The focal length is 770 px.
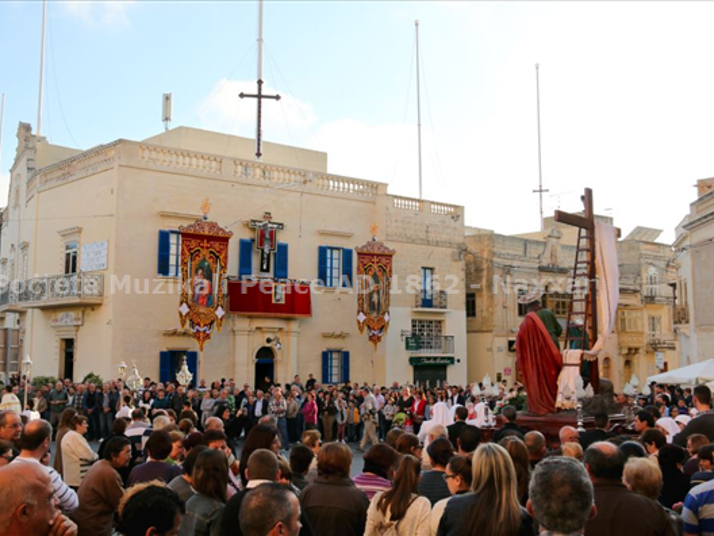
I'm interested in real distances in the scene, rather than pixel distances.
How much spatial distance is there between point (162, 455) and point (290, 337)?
22300 millimetres

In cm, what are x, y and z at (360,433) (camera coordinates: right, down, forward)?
(10, 504, 2339)

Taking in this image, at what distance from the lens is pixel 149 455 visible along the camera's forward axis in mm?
6249

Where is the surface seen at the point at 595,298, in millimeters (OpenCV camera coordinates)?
(3956, 504, 12735)

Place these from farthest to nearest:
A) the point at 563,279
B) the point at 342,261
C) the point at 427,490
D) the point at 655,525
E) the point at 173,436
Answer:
1. the point at 563,279
2. the point at 342,261
3. the point at 173,436
4. the point at 427,490
5. the point at 655,525

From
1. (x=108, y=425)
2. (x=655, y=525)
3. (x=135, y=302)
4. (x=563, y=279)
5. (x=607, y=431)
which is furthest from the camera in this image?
(x=563, y=279)

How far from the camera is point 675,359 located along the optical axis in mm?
44405

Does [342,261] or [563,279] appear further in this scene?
[563,279]

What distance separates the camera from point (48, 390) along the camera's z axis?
21046 mm

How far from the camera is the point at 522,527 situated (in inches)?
174

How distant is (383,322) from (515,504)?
83.5 feet

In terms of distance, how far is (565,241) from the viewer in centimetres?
4570

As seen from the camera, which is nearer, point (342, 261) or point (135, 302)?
point (135, 302)

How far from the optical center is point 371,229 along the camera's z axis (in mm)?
30999

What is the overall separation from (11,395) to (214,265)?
14407 millimetres

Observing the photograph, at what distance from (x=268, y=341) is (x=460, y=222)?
11.1m

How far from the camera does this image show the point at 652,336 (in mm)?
43845

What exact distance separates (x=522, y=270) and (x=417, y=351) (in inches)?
332

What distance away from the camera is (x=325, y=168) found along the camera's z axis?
113ft

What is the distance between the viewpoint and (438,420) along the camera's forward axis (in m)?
14.2

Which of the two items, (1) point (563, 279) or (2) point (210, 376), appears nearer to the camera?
(2) point (210, 376)

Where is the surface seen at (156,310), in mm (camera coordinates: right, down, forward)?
(-6677, 1417, 25574)

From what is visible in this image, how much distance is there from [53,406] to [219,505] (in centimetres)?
1669
